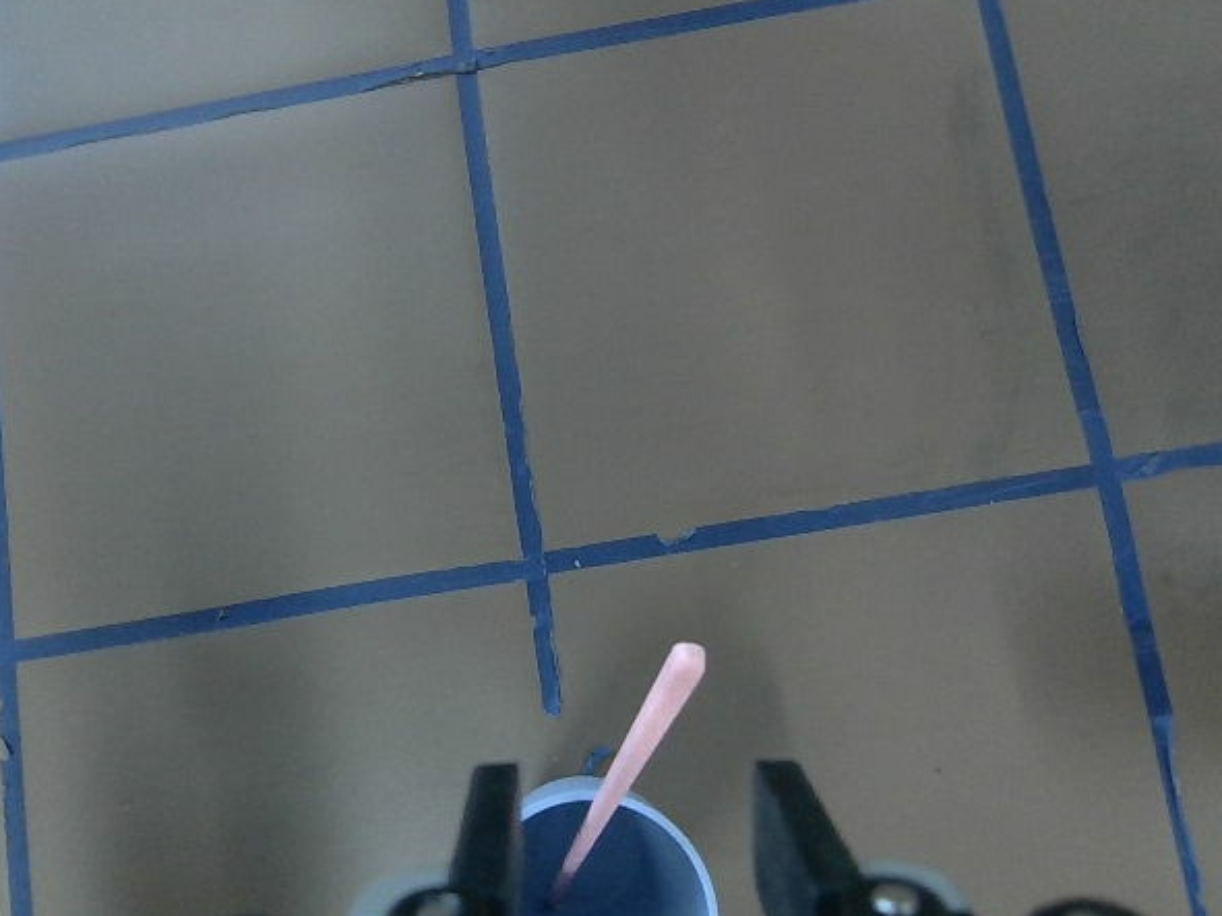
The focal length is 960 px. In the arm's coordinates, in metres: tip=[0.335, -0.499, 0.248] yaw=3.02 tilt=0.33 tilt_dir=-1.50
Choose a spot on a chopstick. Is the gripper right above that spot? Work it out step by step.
Chopstick: pixel (635, 759)
Spot straight below the gripper: (637, 767)
Offset right in the picture ≈ 0.000 m
Offset up in the picture ≈ 0.001 m
Picture right, in the arm's axes = (cos(yaw), sin(yaw)) = (cos(3.02), sin(3.02)) = (-0.993, 0.121)
Picture up, in the arm's axes = (-sin(yaw), cos(yaw)) = (-0.121, -0.993)
Move = offset right * picture right + offset up * picture up = 0.000 * (-0.993, 0.121) + 0.001 * (-0.121, -0.993) = (0.000, -0.001) m
Goal = tip + move = (0.335, -0.499) + (0.000, -0.001) = (0.335, -0.500) m
Distance to move = sqrt(0.000^2 + (-0.001)^2) = 0.001 m
Lined up (within 0.02 m)? 0.001 < 0.02, so yes
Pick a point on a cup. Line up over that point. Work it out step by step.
Cup: pixel (613, 906)
Spot straight below the gripper: (637, 767)
Offset right in the picture ≈ -0.013 m
Offset up in the picture ≈ -0.066 m
Picture right, in the arm's axes = (cos(yaw), sin(yaw)) = (cos(3.02), sin(3.02)) = (-0.993, 0.121)
Picture up, in the arm's axes = (-sin(yaw), cos(yaw)) = (-0.121, -0.993)
Move = offset right * picture right + offset up * picture up = -0.013 * (-0.993, 0.121) + (-0.066) * (-0.121, -0.993) = (0.021, 0.064) m
Goal = tip + move = (0.335, -0.499) + (0.021, 0.064) = (0.356, -0.435) m
Distance to move = sqrt(0.021^2 + 0.064^2) = 0.067 m
Lined up before moving (within 0.02 m)? 0.067 >= 0.02, so no
